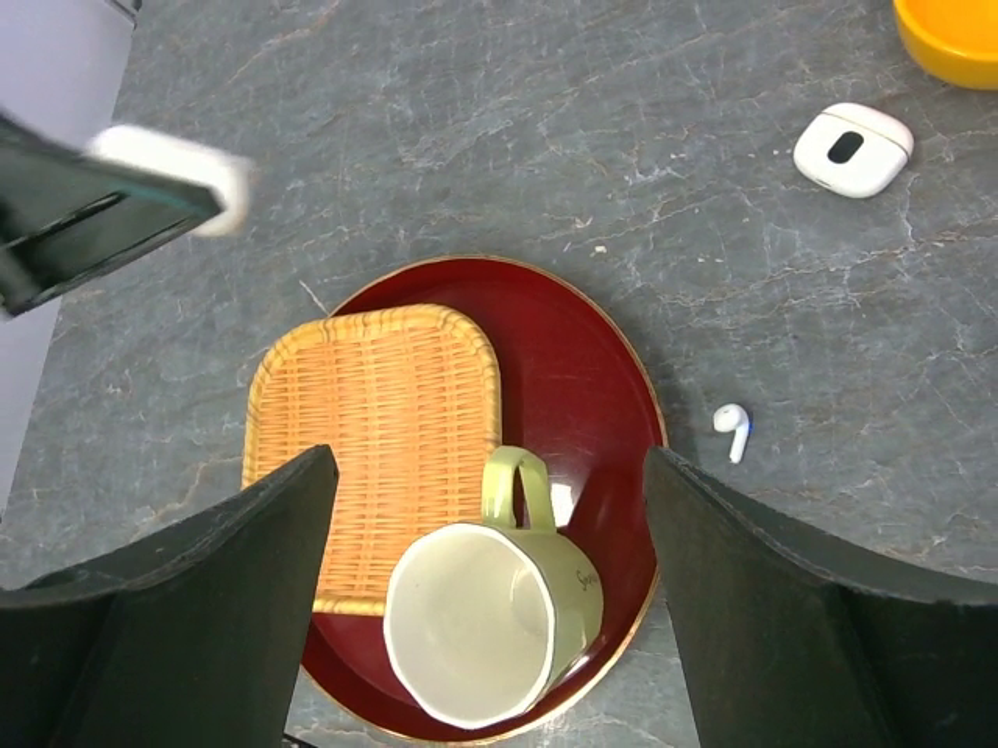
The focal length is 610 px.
1. which way to nudge the arm for the white charging case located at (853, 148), left or right
Right.
2. What distance along the pointing axis separates the jaws from the tiny white earbud?
114 millimetres.
3. Estimate how far the yellow bowl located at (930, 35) sits to the left or right of the gripper tips.
209 millimetres right.
